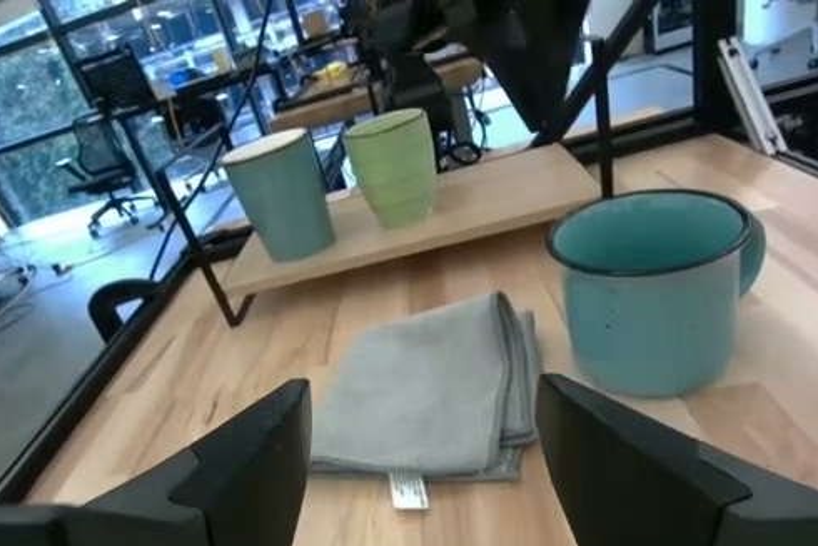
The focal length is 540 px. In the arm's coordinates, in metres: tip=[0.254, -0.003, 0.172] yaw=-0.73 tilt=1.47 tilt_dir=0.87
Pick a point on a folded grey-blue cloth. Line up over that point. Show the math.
Folded grey-blue cloth: pixel (441, 393)
Spot straight below the gripper: below the image
Offset right in the image ≈ -0.003 m
Offset up in the image ≈ 0.220 m
Image right, in the arm's axes = (cos(yaw), sin(yaw)) = (cos(-0.73), sin(-0.73)) = (0.745, -0.667)
Image up, in the arm's axes = (-sin(yaw), cos(yaw)) = (0.667, 0.745)
Move = offset right × image right + offset up × image up = -0.003 × (0.745, -0.667) + 0.220 × (0.667, 0.745) = (0.145, 0.166) m
Target = tip + move = (0.254, -0.003) + (0.145, 0.166) = (0.399, 0.163) m
Length of the move = √(0.145² + 0.166²) = 0.220 m
Already lined up (within 0.02 m)? 0.220 ≥ 0.02, so no
